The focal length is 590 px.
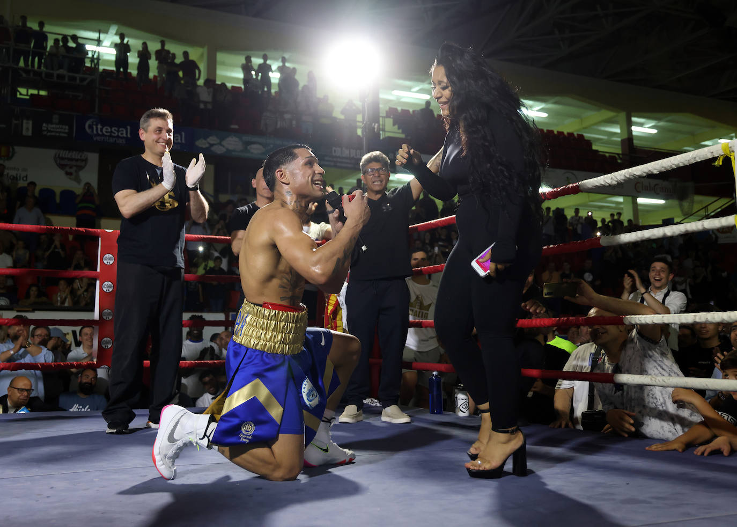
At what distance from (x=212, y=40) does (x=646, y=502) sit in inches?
502

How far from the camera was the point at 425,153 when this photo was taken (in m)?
13.3

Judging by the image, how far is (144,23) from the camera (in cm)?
1165

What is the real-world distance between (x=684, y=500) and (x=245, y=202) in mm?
9547

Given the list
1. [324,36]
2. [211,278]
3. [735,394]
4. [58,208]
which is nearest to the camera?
[735,394]

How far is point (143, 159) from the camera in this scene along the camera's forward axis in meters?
2.66

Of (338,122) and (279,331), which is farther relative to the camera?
(338,122)

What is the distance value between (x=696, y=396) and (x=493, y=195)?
3.54ft

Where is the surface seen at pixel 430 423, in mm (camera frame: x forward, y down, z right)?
(2691, 733, 284)

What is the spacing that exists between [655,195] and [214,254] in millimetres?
11935

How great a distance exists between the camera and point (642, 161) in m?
15.7

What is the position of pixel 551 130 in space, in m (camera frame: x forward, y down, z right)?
(16.48, -3.74, 5.12)

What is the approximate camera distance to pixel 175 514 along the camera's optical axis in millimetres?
1306

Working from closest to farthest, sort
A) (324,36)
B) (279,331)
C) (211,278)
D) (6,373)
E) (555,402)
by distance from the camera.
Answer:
(279,331) → (555,402) → (211,278) → (6,373) → (324,36)

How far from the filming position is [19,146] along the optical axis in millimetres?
10258

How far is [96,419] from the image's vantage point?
2.86m

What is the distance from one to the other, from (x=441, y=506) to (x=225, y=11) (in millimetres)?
13651

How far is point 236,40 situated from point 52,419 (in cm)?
1132

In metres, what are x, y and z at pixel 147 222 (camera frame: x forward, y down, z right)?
(2.54, -0.18, -0.96)

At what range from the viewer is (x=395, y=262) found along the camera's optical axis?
2.94 m

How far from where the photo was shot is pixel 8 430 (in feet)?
8.01

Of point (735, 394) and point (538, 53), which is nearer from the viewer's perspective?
point (735, 394)

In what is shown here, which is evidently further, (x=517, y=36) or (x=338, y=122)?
(x=517, y=36)
